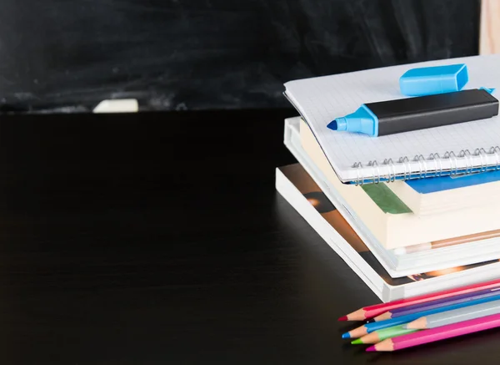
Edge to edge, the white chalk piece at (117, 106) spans 10 millimetres.
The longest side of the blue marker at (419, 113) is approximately 100 millimetres.
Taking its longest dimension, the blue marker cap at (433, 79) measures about 43 millimetres.
